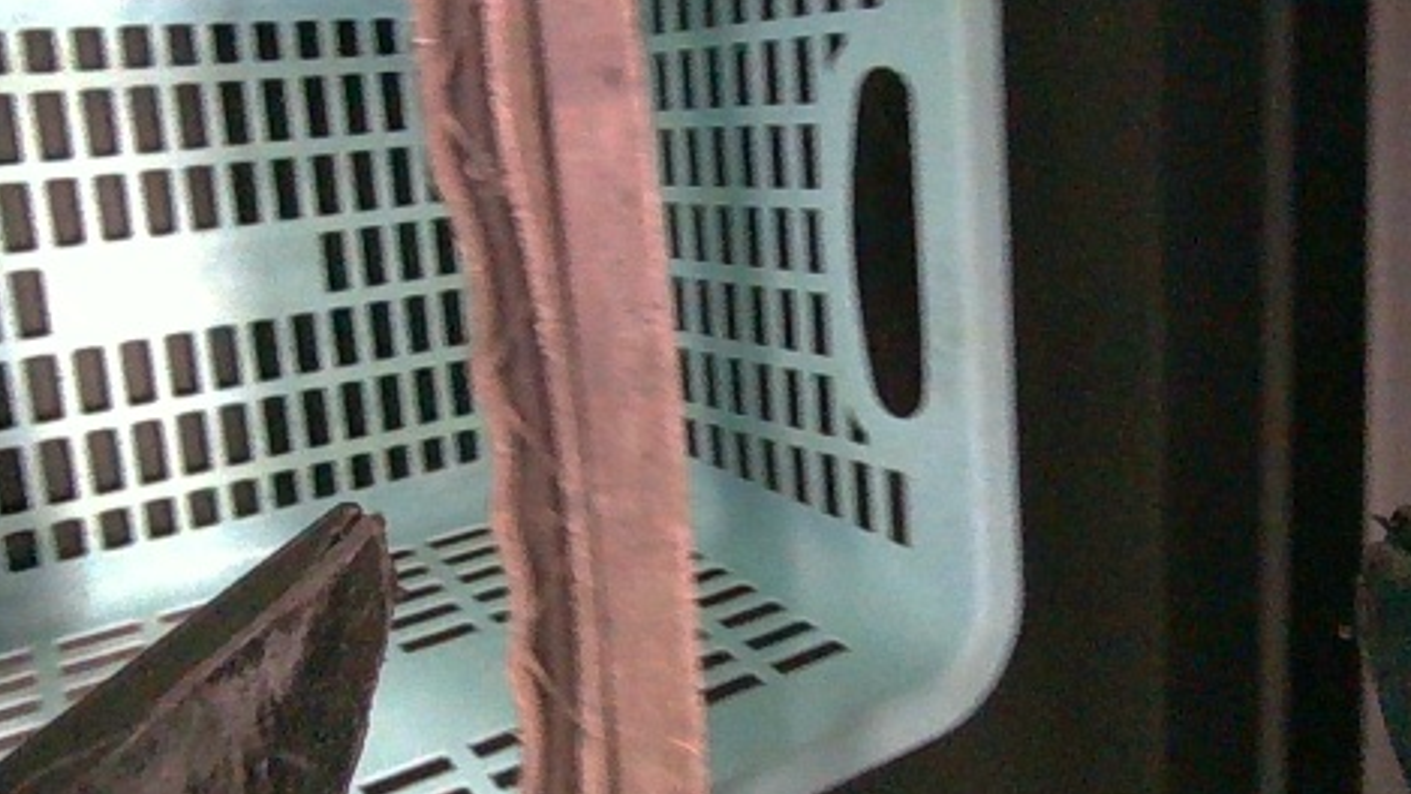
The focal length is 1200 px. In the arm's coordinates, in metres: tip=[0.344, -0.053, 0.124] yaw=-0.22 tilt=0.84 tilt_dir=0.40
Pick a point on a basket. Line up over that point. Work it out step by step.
Basket: pixel (130, 281)
Going straight down, the gripper lands at: (454, 386)
Gap right in the picture ≈ 0.033 m, ignoring height (the point only appears left of the landing spot because of the viewpoint)
Gap up in the picture ≈ -0.006 m, ignoring height (the point only appears above the landing spot because of the viewpoint)
Picture right, in the arm's axes = (cos(yaw), sin(yaw)) = (cos(-0.22), sin(-0.22)) = (0.976, -0.218)
Picture up, in the arm's axes = (-sin(yaw), cos(yaw)) = (0.218, 0.976)
Move = gap right × picture right + gap up × picture up = 0.033 × (0.976, -0.218) + (-0.006) × (0.218, 0.976) = (0.031, -0.013) m
Goal = tip + move = (0.344, -0.053) + (0.031, -0.013) = (0.375, -0.066) m
Length of the move = √(0.031² + (-0.013)²) = 0.034 m
Lined up to begin with (within 0.02 m)? 0.034 ≥ 0.02, so no
